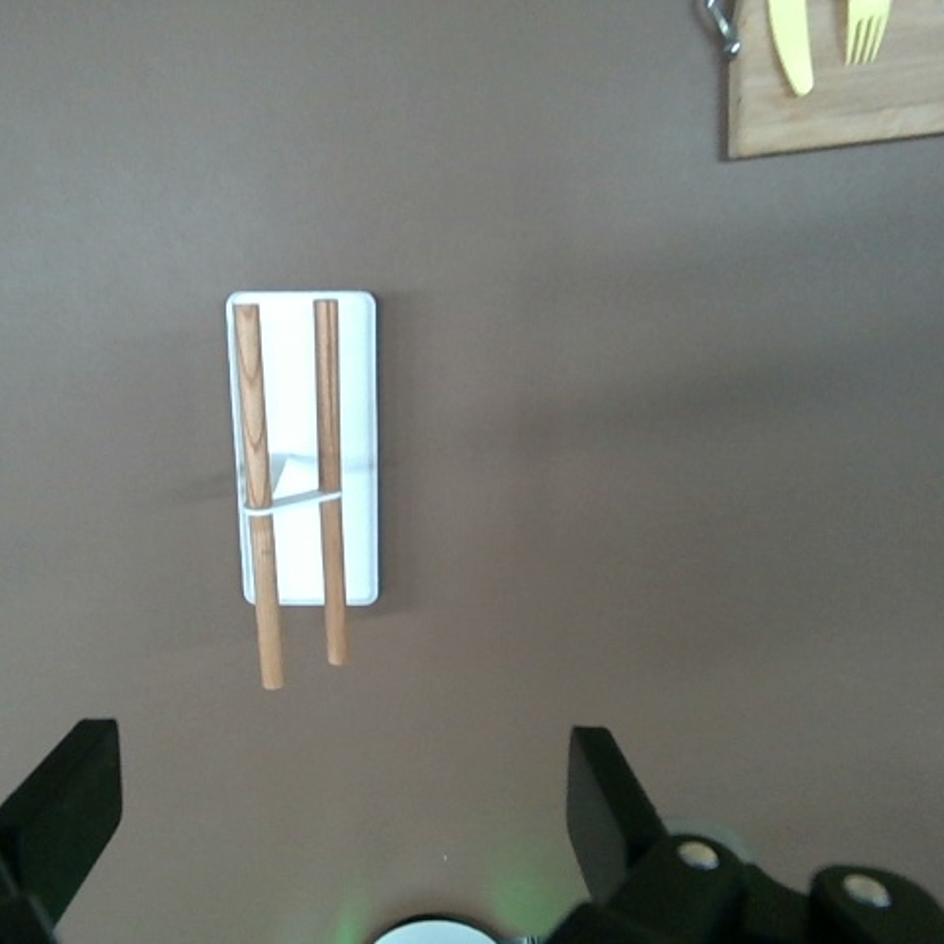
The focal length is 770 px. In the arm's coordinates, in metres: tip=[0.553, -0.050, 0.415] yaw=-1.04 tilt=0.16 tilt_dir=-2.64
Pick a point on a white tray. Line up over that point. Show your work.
White tray: at (358, 443)
Spot straight below the gripper: (382, 428)
Gap right in the image: about -0.016 m
Gap up in the image: about -0.010 m
Image right, in the arm's axes = (cos(yaw), sin(yaw)) = (cos(-1.04), sin(-1.04)) = (0.506, -0.862)
Image up, in the arm's axes = (-sin(yaw), cos(yaw)) = (0.862, 0.506)
Move = gap right * image right + gap up * image up = -0.016 * (0.506, -0.862) + (-0.010) * (0.862, 0.506) = (-0.017, 0.009) m
Goal = tip + move = (0.553, -0.050) + (-0.017, 0.009) = (0.536, -0.041) m
Length of the move = sqrt((-0.017)^2 + 0.009^2) = 0.019 m
Already lined up (within 0.02 m)? 0.019 < 0.02, so yes
